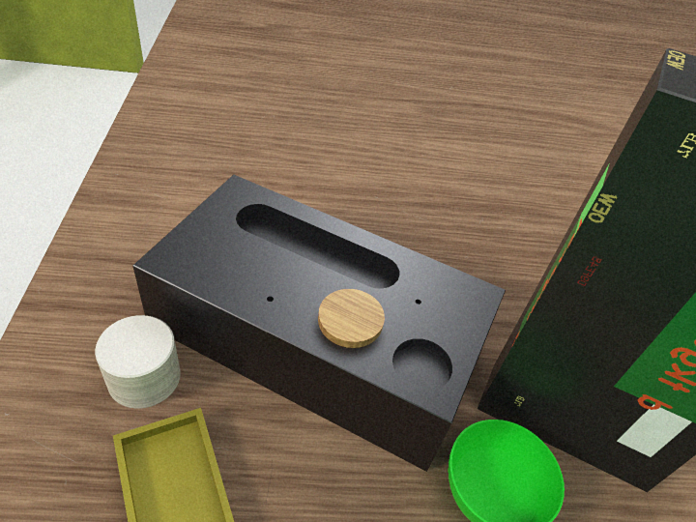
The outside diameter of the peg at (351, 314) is 4 cm.
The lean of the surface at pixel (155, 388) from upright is 0°.
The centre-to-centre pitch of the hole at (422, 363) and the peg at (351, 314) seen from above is 5 cm.
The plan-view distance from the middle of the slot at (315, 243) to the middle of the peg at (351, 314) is 7 cm.
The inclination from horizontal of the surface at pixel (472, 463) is 0°.
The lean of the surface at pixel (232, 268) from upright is 90°.
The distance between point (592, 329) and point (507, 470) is 11 cm.
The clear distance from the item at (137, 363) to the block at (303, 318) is 1 cm.
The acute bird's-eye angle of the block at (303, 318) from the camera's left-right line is 27°.
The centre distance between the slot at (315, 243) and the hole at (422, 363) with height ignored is 11 cm.
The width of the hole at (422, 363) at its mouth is 3 cm.
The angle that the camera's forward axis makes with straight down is 43°.
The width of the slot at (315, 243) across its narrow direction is 3 cm.
